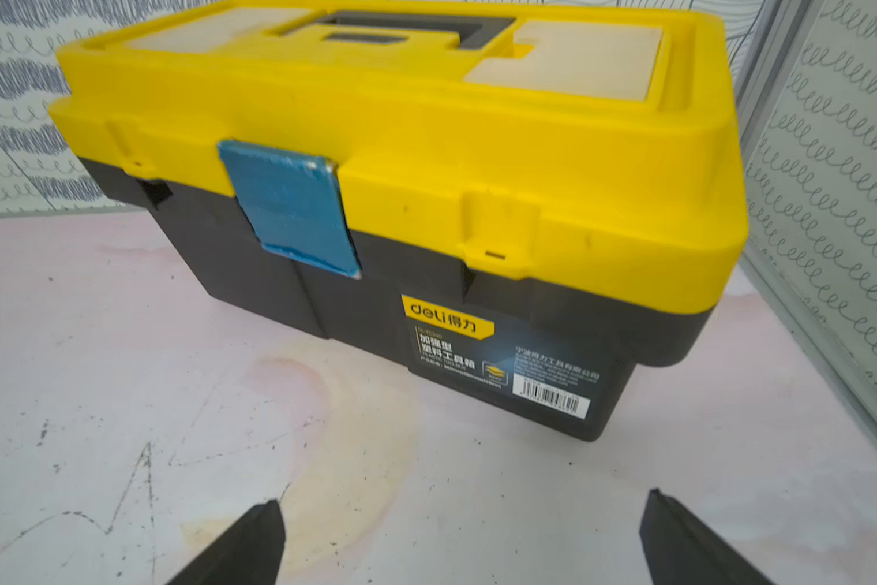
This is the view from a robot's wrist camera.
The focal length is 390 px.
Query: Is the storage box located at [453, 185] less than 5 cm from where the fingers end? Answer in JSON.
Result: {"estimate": false}
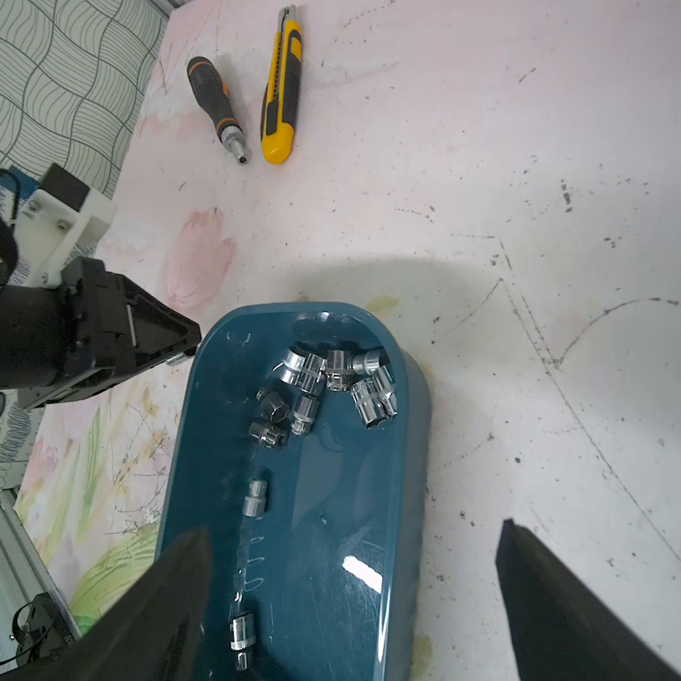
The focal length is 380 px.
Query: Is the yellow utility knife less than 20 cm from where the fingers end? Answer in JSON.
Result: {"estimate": false}
